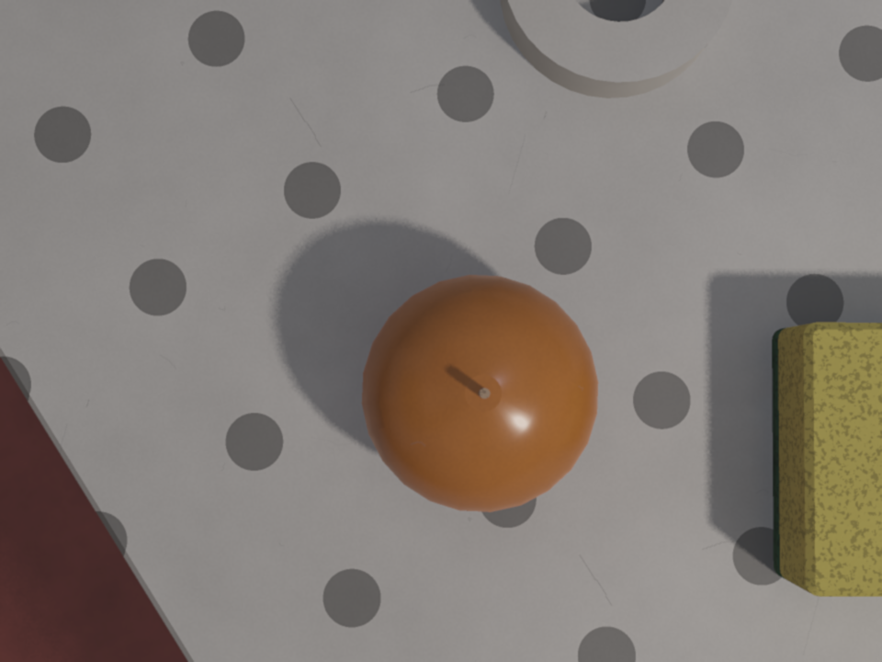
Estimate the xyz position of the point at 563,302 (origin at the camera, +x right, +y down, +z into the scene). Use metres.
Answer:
(0.036, -0.008, 0.360)

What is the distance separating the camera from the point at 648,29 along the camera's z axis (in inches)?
13.58

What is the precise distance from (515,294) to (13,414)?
974mm

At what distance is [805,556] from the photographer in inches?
12.78

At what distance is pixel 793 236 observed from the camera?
14.22 inches

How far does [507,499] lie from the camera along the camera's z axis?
315mm

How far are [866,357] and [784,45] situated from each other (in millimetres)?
100

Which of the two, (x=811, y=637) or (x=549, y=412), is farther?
(x=811, y=637)

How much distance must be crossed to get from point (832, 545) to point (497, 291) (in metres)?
0.111

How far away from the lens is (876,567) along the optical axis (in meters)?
0.322

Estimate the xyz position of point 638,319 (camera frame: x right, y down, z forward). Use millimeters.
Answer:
(58, -3, 360)

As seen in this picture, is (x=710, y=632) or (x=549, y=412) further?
(x=710, y=632)

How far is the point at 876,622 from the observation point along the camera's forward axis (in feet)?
1.168

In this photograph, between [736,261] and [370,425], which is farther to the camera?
[736,261]

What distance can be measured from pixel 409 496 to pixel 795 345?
117mm

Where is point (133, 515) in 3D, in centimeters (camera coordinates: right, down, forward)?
(-9.0, 5.4, 35.7)

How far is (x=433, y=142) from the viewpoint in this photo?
36.3 cm

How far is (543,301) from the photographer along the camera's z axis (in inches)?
12.54

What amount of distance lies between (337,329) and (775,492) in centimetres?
13.6

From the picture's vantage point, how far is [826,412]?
32.4cm

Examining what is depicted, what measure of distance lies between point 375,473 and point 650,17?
0.500ft
